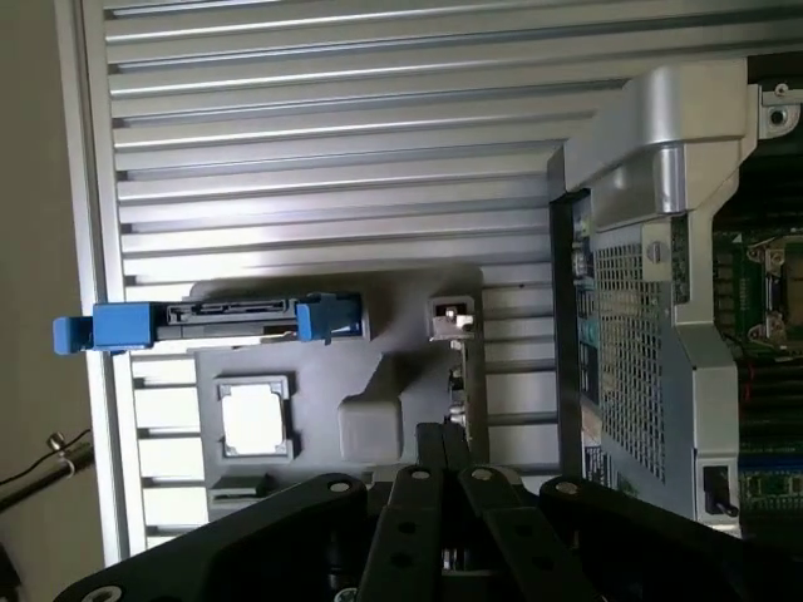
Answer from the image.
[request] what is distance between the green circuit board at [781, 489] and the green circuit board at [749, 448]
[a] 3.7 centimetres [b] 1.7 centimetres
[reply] [a]
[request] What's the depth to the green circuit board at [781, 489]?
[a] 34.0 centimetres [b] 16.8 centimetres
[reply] [a]
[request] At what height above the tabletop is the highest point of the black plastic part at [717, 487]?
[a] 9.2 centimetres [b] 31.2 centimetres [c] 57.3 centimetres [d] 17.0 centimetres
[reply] [d]
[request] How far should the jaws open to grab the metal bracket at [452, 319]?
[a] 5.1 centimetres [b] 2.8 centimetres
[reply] [b]
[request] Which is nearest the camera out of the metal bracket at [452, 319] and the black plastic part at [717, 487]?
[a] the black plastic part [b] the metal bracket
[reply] [a]
